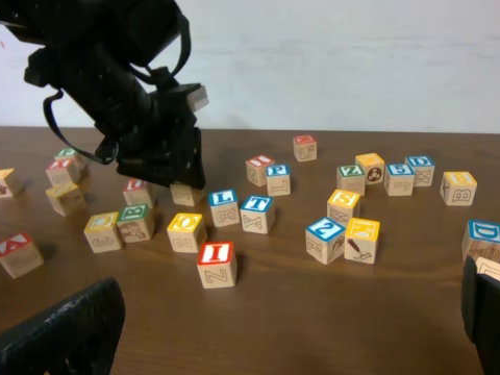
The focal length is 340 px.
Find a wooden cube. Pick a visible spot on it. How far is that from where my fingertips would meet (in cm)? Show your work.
Where the fingertips would meet: pixel (289, 310), depth ≈ 9.5 cm
Wooden cube: pixel (17, 251), depth ≈ 32.9 cm
Forward = object depth - fingertip depth = 32.9 - 9.5 = 23.4 cm
Right of the fingertips ≈ -26.9 cm
Down from the fingertips ≈ 3.0 cm
Total distance = √(forward² + right² + down²) = √(23.4² + (-26.9)² + 3.0²) = 35.8 cm
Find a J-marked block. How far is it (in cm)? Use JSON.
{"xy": [484, 240], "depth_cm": 31.6}
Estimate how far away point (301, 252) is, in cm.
35.0
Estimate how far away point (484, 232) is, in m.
0.324
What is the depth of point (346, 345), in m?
0.259
